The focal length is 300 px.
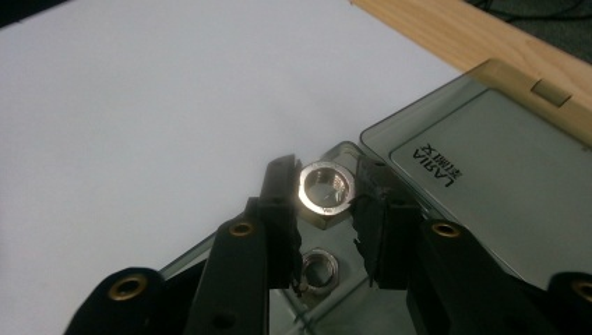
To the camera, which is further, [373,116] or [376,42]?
[376,42]

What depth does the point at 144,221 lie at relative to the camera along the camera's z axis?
0.18 meters

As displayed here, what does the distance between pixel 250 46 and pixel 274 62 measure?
29mm

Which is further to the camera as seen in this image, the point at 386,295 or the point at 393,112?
the point at 393,112

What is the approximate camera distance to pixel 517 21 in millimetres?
1158

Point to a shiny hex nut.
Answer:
(324,190)

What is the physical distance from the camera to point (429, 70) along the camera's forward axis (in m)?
0.22

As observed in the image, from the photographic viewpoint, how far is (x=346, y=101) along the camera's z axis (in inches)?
8.30

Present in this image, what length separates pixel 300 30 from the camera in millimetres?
253

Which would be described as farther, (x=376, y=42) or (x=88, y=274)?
(x=376, y=42)

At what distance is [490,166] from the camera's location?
0.17 metres

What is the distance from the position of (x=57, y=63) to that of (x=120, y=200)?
16.3 cm

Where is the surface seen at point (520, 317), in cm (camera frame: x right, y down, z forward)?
(3.6, 2.4, 4.8)

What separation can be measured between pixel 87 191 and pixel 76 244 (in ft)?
0.11

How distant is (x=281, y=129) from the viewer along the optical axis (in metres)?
0.20

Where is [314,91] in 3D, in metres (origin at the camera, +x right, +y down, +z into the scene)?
(0.014, -0.054, 0.218)

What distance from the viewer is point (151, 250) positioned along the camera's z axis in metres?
0.17

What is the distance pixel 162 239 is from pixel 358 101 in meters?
0.15
